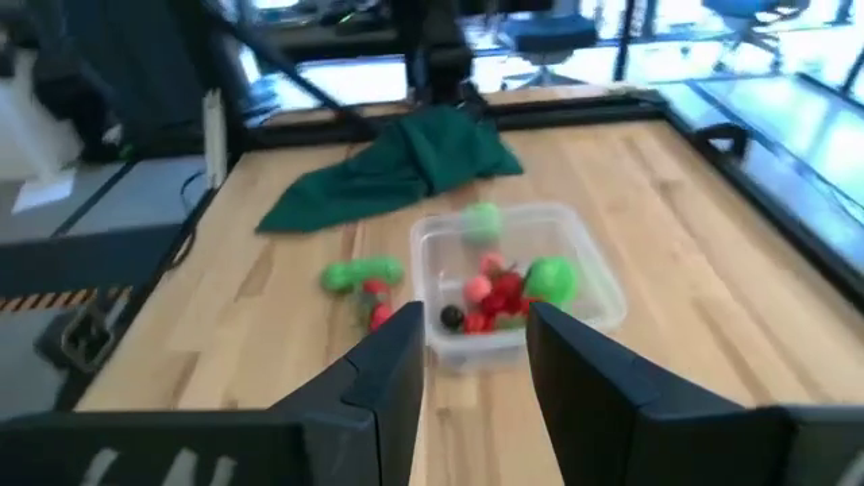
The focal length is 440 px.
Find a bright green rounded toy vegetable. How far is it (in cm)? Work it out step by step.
Location: (554, 278)
Opposite edges: (527, 272), (578, 287)
Span in the image = √((578 − 527)² + (287 − 272)²) = 53 px
Real span ≈ 4.9 cm
Depth = focal length × real span / span in the image = 440 × 4.9 / 53 = 40.7 cm
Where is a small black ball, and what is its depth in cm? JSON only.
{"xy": [451, 312], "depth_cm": 40.8}
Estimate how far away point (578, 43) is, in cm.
262.8
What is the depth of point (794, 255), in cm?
46.3
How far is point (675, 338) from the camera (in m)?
0.397
